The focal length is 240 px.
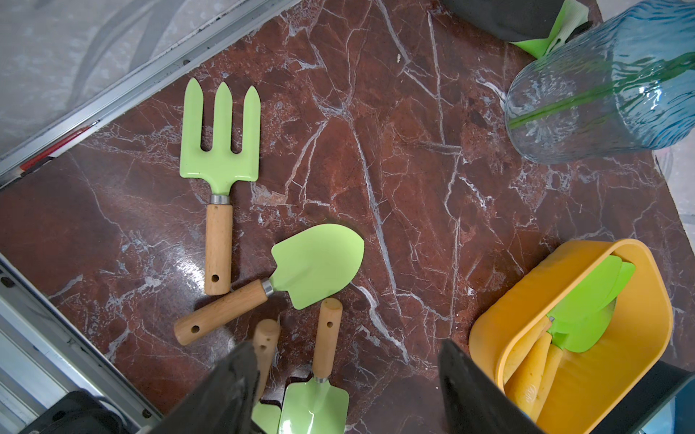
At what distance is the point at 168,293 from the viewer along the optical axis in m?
0.242

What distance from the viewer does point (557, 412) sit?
1.020 ft

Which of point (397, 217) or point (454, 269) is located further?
point (454, 269)

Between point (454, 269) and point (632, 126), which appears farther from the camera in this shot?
point (454, 269)

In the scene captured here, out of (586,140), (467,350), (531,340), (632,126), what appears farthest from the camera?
(467,350)

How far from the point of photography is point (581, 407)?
30.3cm

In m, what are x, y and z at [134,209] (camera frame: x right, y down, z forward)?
(-0.202, -0.006, 0.232)

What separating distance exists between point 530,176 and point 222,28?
398mm

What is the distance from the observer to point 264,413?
0.268 metres

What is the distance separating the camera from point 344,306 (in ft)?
0.927

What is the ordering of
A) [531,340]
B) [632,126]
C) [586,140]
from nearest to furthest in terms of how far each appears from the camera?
1. [632,126]
2. [586,140]
3. [531,340]

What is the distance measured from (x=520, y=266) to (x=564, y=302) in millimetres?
61

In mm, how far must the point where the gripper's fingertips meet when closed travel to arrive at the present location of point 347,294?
190

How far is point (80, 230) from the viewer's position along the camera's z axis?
0.224 m

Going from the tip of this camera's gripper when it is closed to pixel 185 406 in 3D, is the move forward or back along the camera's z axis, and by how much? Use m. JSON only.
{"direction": "back", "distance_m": 0.030}

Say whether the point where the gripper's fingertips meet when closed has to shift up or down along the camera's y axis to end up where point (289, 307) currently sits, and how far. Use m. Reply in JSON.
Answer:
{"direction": "down", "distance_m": 0.045}

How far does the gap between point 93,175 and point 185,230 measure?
0.089 metres

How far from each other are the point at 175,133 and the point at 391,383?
1.161 feet

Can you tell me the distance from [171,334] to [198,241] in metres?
0.092

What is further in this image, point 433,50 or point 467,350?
point 467,350

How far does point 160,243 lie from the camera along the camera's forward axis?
0.238 meters

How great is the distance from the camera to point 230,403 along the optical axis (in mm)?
78

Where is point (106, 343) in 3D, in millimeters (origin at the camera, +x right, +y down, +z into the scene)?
(-231, 115, 233)

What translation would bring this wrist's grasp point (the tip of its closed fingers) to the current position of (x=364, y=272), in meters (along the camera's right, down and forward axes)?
(0.021, 0.011, 0.190)

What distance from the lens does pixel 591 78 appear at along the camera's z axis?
0.735ft

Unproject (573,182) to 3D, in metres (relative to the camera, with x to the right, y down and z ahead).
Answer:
(0.319, -0.045, 0.342)

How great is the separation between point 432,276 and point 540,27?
31.9cm
